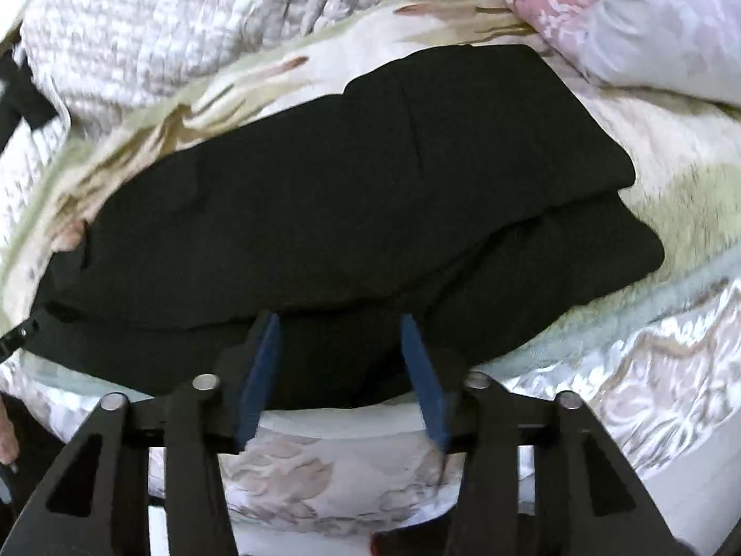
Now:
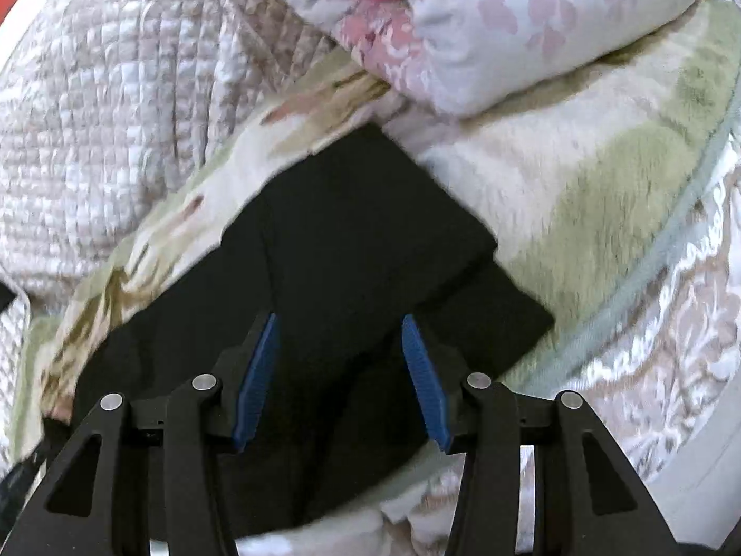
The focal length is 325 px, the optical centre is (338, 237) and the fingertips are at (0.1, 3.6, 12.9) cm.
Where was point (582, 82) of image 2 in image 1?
[700, 111]
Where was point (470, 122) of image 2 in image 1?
[609, 90]
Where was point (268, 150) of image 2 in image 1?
[399, 36]
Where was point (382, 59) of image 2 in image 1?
[538, 5]
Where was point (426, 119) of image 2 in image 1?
[568, 70]
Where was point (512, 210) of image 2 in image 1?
[639, 169]
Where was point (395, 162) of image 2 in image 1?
[551, 85]
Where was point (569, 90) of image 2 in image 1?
[688, 110]
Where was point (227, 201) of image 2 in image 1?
[340, 66]
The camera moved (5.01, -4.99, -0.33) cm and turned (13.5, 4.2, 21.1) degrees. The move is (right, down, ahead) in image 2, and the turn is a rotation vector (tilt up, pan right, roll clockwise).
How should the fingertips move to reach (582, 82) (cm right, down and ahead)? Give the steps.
Same point in image 1: (700, 111)
Lens distortion: too large to triangulate
Depth: about 15.8 cm
Right of the camera: about 17.0 cm
Down from the camera: about -10.8 cm
Offset = (right, down, depth) - fingertips = (17.0, -10.8, 15.8) - (0.1, 3.6, 12.9) = (16.9, -14.4, 2.9) cm
Between the fingers? no
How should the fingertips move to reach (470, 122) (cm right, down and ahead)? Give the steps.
Same point in image 1: (609, 90)
Lens distortion: too large to triangulate
Depth: about 19.7 cm
Right of the camera: about 9.0 cm
Down from the camera: about -7.8 cm
Offset = (right, down, depth) - fingertips = (9.0, -7.8, 19.7) - (0.1, 3.6, 12.9) = (8.9, -11.4, 6.8) cm
Between the fingers? no
